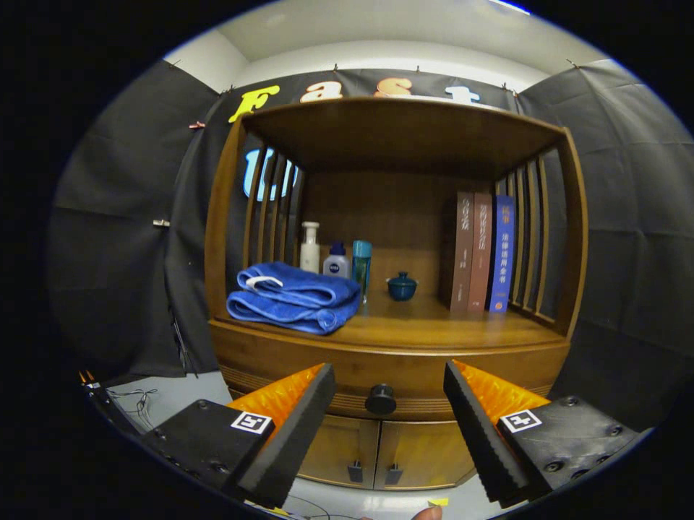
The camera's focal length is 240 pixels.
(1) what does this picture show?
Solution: a gripper's view of a wooden cabinet whose open shelf holds a towel, bottles, a little pot and books.
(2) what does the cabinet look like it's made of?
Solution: wood
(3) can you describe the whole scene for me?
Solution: a wooden cabinet with an open shelf stands in front of dark fabric, with colorful letters on the fabric behind it. on the shelf there's a folded blue towel, a few bottles, a small lidded pot and some thick books. two black and orange gripper jaws reach in from the bottom.
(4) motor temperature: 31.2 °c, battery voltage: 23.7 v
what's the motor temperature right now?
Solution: 31.2 °c
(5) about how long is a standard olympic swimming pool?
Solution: 50 meters
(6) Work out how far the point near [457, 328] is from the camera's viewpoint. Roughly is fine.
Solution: The camera is 0.31 m from the point near [457, 328].
